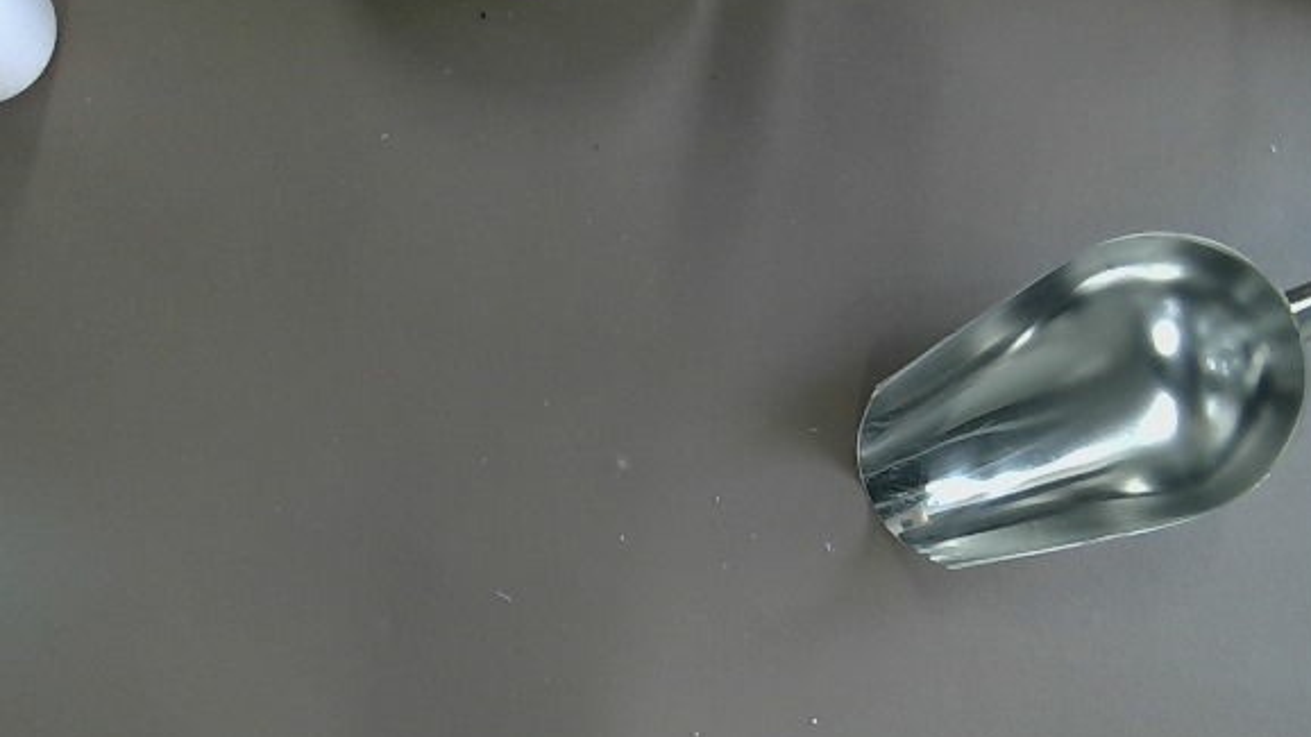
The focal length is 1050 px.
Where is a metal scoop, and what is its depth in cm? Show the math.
Pixel: (1089, 397)
Endpoints: (1131, 237), (1189, 517)
Apparent size = sqrt((1189 - 1131)**2 + (517 - 237)**2) = 286 px
True size ~ 9.8 cm
Distance = focal length * true size / apparent size = 1050 * 9.8 / 286 = 36.0 cm
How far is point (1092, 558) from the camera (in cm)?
38.5
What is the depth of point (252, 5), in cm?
38.9
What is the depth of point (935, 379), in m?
0.365
